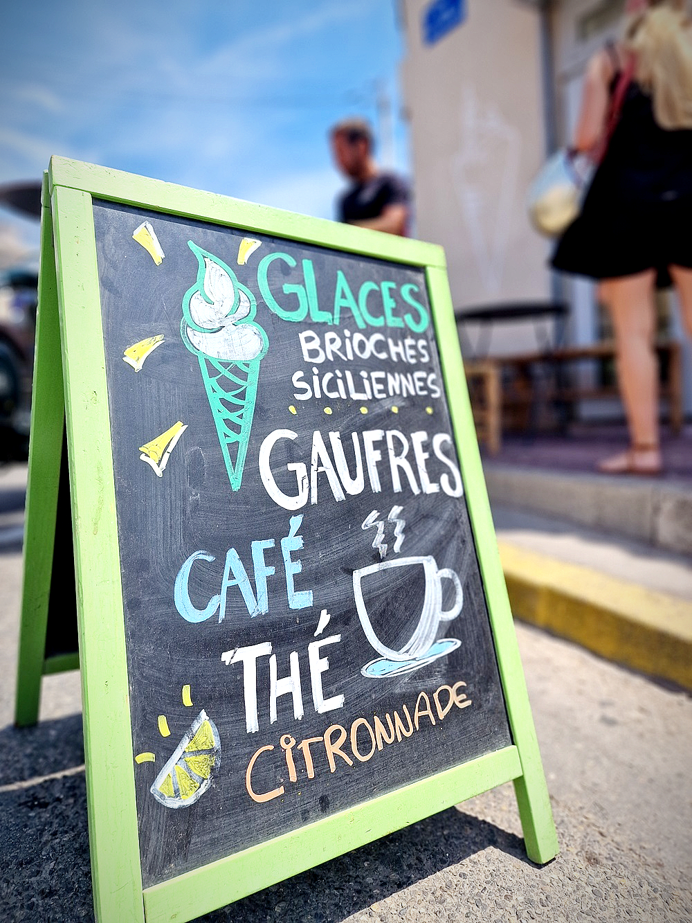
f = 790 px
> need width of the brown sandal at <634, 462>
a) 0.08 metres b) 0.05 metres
a
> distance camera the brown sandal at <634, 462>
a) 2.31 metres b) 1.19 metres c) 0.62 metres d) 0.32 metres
a
